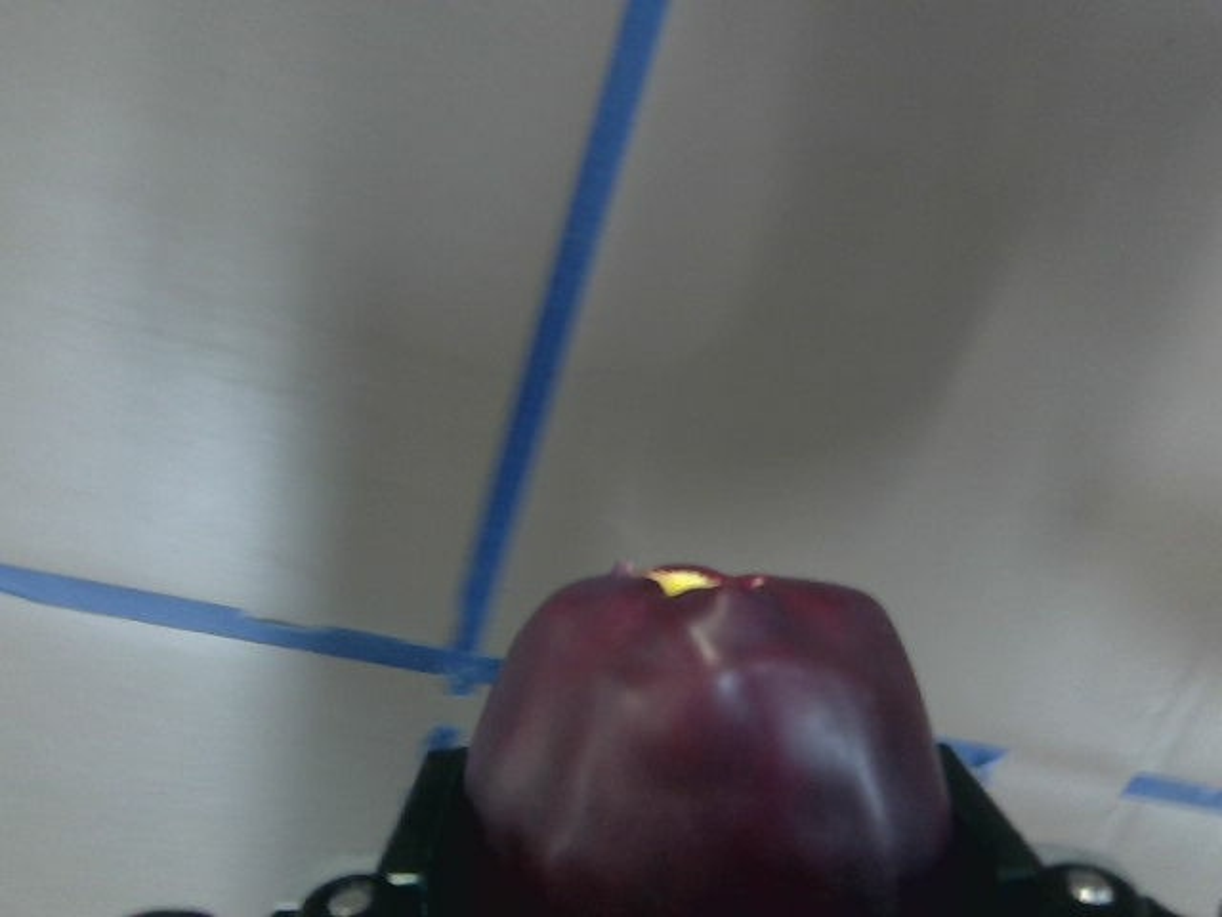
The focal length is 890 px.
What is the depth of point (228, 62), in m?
0.21
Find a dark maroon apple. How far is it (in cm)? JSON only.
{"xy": [701, 744], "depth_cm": 13.7}
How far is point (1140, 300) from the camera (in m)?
0.26
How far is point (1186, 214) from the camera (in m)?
0.25
